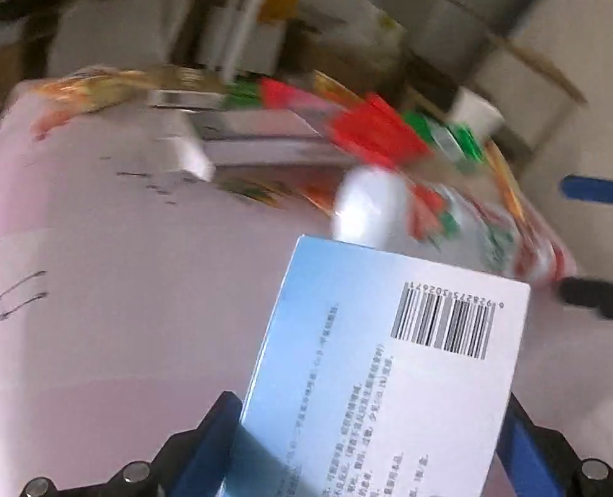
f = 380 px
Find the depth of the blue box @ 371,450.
8.5 cm
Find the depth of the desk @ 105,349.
16.8 cm
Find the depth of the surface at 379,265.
10.2 cm
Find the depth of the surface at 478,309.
9.0 cm
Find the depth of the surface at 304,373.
9.8 cm
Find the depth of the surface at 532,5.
144.7 cm
